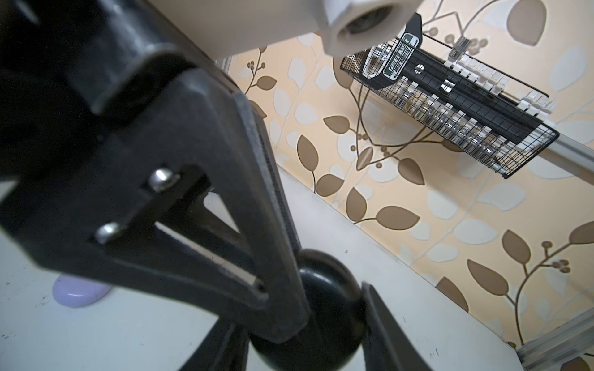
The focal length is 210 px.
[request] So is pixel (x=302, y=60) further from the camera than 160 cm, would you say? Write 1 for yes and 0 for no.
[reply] 0
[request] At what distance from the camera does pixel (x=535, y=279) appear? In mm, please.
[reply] 498 mm
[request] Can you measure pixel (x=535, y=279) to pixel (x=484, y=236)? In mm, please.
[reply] 135 mm
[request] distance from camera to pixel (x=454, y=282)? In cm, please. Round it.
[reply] 58 cm
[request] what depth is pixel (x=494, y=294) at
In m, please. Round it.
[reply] 0.54 m
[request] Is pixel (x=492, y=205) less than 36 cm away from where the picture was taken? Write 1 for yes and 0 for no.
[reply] 0
